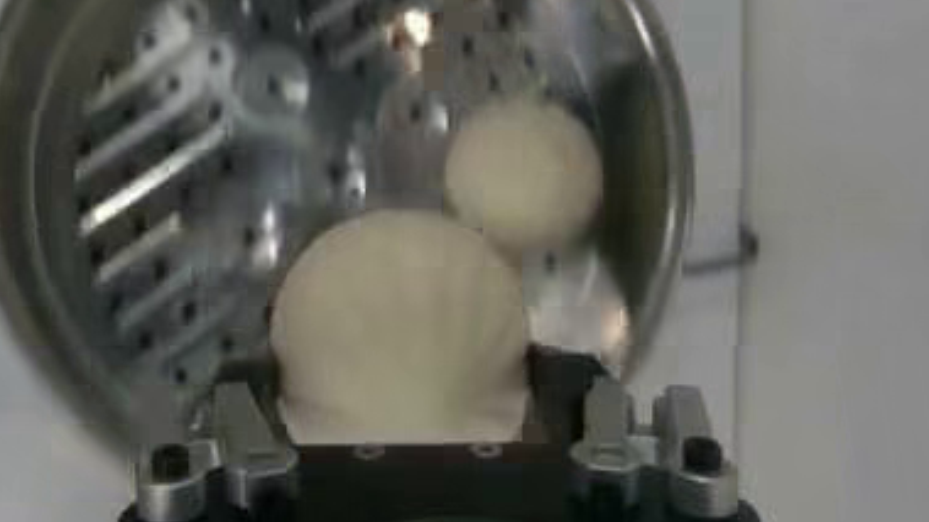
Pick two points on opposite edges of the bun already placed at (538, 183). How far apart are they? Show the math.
True size ≈ 7.4 cm
Edge pixels: (463, 126), (589, 223)
Size in the image = √((589 - 463)² + (223 - 126)²) = 159 px
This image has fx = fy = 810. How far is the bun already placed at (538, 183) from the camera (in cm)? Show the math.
Distance from the camera = focal length × true size / size in the image = 810 × 7.4 / 159 = 37.7 cm
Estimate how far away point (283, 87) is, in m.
0.397
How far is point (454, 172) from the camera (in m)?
0.382
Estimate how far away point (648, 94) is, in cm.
35.9
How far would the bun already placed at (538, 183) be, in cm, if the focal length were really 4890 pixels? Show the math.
Distance from the camera = focal length × true size / size in the image = 4890 × 7.4 / 159 = 227.6 cm
